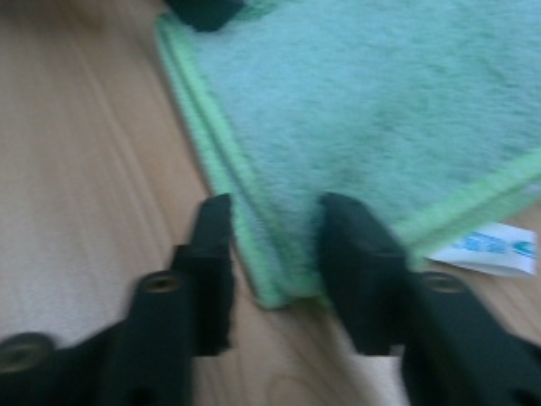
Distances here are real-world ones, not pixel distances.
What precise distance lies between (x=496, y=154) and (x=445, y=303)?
2.25 inches

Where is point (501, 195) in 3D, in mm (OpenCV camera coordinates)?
(69, -2, 115)

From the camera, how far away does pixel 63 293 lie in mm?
118

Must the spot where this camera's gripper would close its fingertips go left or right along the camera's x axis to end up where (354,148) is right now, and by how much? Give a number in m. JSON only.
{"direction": "right", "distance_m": 0.024}

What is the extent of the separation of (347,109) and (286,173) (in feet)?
0.106

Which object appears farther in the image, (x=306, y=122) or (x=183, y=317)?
(x=306, y=122)

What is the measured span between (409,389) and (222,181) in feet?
0.257

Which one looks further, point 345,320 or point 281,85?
point 281,85

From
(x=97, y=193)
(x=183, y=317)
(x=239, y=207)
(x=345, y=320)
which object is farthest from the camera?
(x=97, y=193)

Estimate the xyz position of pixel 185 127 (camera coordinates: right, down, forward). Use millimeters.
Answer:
(-34, -30, 146)

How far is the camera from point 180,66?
0.151m

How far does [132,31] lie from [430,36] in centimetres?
13.0

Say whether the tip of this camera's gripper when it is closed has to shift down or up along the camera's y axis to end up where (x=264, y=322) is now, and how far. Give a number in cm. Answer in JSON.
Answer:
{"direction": "down", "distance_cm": 3.0}

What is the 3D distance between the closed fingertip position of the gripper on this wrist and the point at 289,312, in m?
0.028

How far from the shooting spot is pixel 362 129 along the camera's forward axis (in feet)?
0.379

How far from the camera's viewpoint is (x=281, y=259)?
0.326ft

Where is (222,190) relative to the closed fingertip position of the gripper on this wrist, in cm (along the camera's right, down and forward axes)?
(-1.7, -1.0, 0.5)

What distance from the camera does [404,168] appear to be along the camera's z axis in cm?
10.3

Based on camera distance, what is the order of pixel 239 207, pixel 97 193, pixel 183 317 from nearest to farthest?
pixel 183 317
pixel 239 207
pixel 97 193

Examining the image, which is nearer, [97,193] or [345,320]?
[345,320]

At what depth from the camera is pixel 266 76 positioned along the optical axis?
0.457 feet

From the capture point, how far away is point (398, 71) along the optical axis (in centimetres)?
12.7

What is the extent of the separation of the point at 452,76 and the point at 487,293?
6.8 centimetres

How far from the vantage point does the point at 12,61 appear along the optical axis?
6.48 inches

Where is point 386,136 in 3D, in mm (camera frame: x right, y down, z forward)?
(34, -20, 112)

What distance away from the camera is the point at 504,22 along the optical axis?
11.7 centimetres

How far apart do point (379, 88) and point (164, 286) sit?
0.315 feet
